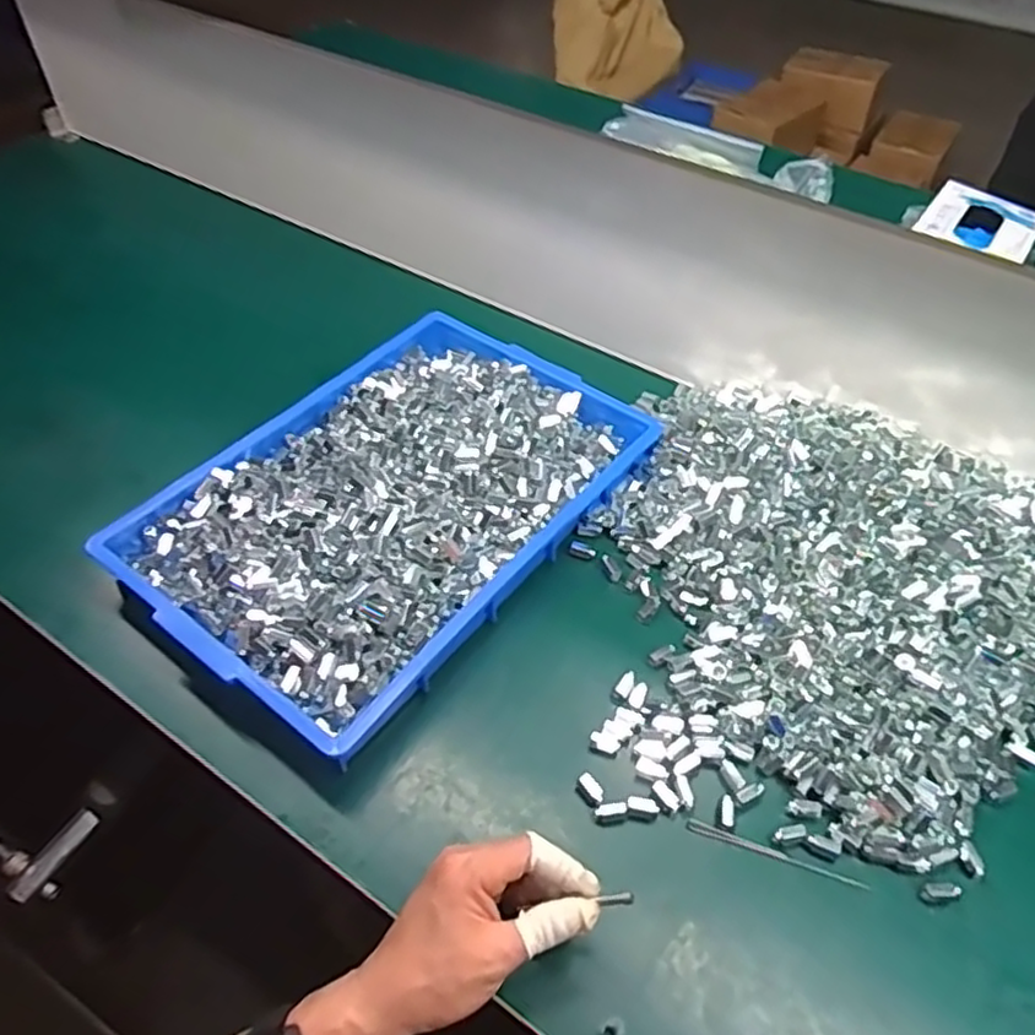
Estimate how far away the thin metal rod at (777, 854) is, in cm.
52.1
